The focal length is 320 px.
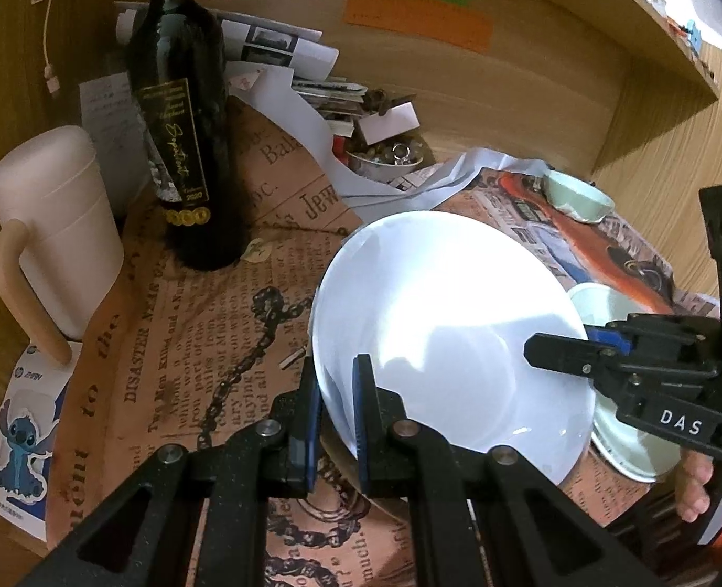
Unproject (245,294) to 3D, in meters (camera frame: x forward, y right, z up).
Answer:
(0.233, -0.087, -0.001)

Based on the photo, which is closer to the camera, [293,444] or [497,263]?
[293,444]

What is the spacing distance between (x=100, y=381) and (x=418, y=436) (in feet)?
0.657

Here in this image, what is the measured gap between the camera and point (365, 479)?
0.229 ft

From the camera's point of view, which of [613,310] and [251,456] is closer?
[251,456]

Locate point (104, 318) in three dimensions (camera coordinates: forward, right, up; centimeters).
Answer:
(17.1, -17.7, -1.9)

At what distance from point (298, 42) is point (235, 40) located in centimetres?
5.6

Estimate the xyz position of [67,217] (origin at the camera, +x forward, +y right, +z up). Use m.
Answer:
(0.124, -0.167, 0.042)

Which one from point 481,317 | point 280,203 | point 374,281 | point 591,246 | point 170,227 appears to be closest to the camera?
point 374,281

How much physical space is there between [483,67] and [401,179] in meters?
0.227

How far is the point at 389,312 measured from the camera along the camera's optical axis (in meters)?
0.174

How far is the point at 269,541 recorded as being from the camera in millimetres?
121

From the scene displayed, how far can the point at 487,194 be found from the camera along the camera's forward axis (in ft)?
1.375

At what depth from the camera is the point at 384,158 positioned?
354 millimetres

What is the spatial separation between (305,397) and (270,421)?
0.016m

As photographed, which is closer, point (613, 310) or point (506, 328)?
point (506, 328)

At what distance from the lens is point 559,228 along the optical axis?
0.400m

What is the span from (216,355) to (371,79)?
0.378 meters

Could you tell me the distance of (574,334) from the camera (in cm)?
15.1

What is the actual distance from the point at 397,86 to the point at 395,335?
36.1cm

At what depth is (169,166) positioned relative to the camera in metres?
0.179

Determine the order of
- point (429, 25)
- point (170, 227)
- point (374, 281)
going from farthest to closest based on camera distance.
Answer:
1. point (429, 25)
2. point (170, 227)
3. point (374, 281)

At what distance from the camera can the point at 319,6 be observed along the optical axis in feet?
0.893
